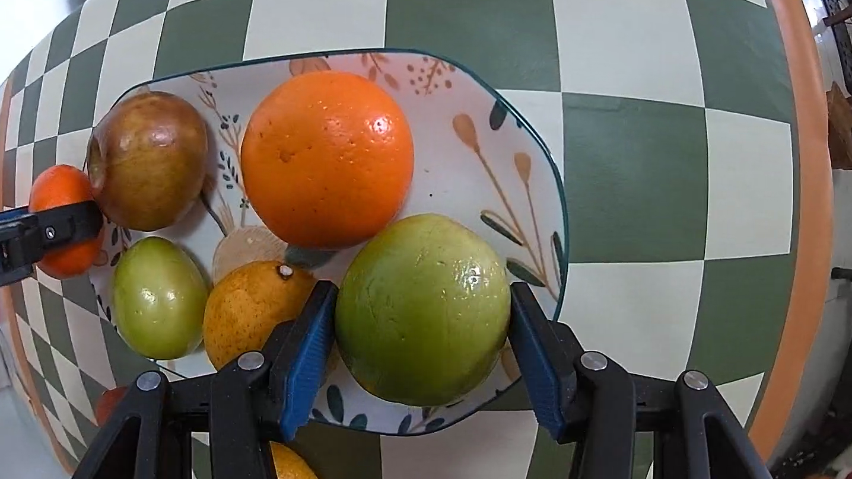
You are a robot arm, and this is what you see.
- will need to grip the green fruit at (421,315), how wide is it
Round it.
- 5cm
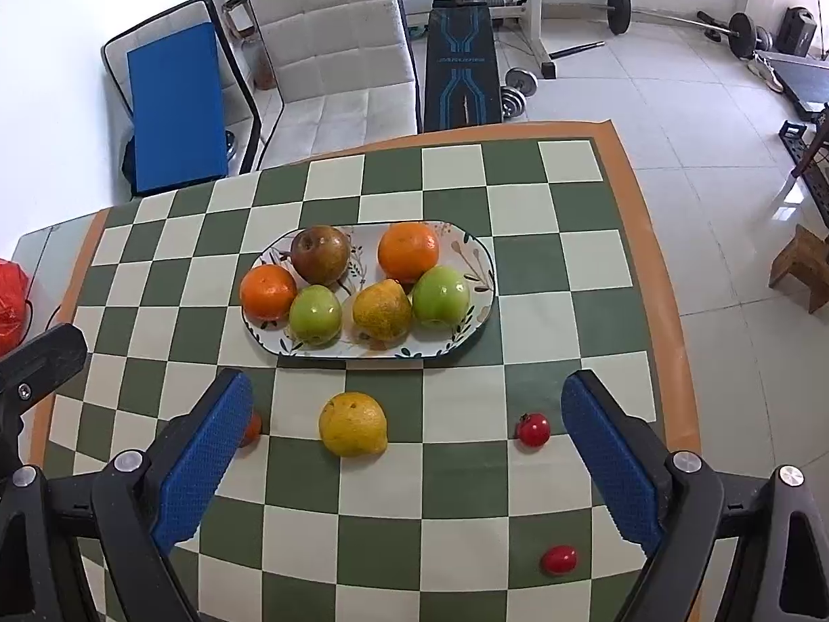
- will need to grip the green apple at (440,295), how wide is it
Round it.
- 6cm
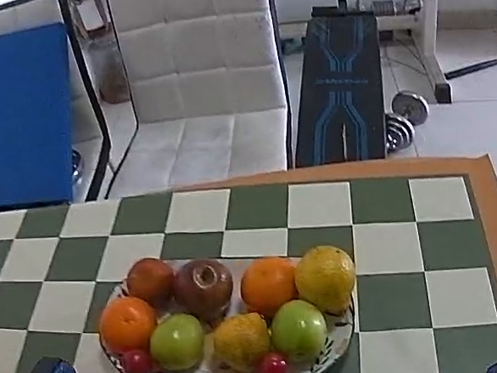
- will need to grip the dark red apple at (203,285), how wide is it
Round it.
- 6cm
